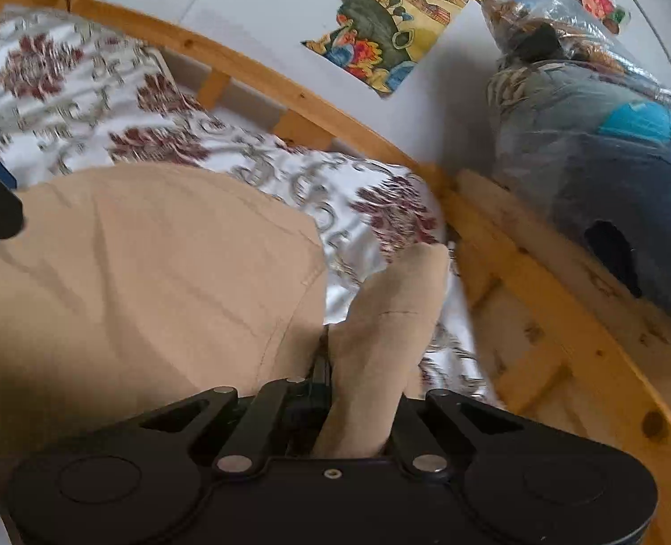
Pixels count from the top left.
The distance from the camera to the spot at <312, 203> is 46.6 centimeters.
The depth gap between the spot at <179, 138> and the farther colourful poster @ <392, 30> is 14.2 centimeters.
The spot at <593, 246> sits 28.2 centimeters from the camera.
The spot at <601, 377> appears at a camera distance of 22.3 centimeters.
